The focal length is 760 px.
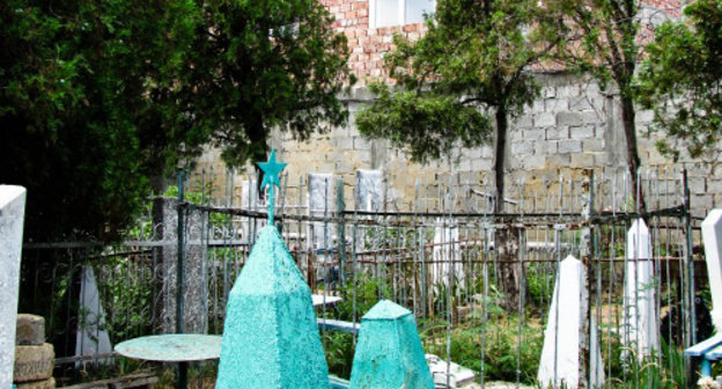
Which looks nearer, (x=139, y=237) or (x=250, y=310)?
(x=250, y=310)

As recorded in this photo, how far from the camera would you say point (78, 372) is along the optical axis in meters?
6.25

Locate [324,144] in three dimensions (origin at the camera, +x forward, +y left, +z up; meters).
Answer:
(16.81, 0.81, 1.12)

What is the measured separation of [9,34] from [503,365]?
4842 mm

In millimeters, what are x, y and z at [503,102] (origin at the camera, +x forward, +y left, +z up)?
(10977, -2076, 1337)

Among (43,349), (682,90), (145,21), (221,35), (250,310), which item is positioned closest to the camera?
(250,310)

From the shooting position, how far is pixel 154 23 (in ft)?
20.9

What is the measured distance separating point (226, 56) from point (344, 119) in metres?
2.55

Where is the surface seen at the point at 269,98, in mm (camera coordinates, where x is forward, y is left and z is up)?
(12680, 1544, 1602)

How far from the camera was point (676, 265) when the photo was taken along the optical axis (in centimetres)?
863

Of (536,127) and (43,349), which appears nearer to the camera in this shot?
(43,349)

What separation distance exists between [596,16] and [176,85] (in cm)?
692

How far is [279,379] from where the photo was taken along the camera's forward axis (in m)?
3.08

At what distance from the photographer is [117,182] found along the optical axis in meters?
6.05

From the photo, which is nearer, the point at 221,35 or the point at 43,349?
the point at 43,349

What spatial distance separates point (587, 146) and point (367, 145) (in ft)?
15.4

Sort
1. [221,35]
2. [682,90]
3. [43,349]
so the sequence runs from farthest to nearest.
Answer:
[221,35] → [682,90] → [43,349]

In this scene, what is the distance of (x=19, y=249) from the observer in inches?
153

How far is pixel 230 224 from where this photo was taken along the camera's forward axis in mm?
6395

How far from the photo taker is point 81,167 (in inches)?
228

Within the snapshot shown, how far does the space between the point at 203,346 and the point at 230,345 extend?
1.62 meters

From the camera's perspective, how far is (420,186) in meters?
15.6

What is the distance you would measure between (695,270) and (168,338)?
628 cm
